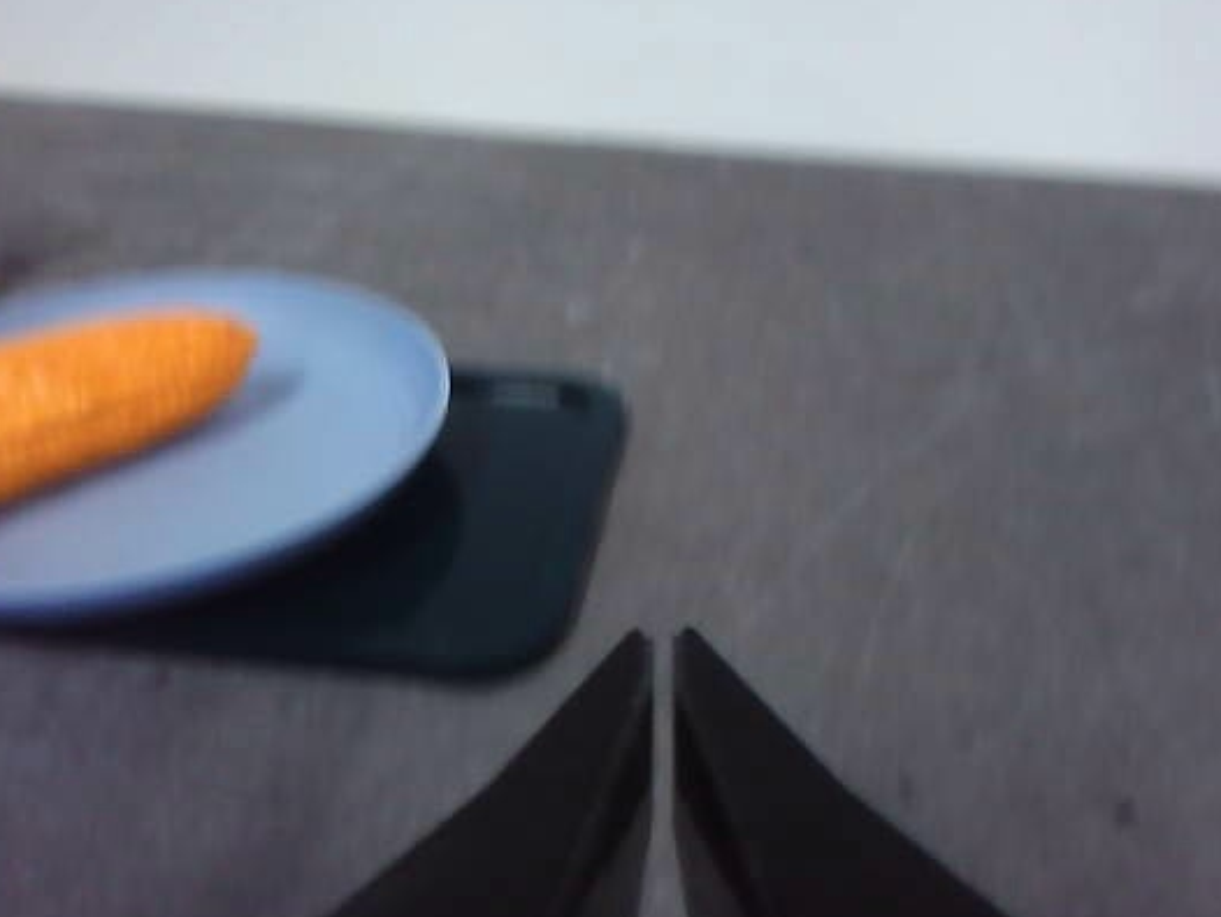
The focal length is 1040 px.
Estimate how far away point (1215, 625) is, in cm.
32.4
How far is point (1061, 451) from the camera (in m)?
0.41
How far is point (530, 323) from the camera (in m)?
0.48
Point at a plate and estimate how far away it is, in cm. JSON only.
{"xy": [335, 428], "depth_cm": 37.8}
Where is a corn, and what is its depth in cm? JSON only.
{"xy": [59, 407], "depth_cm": 32.6}
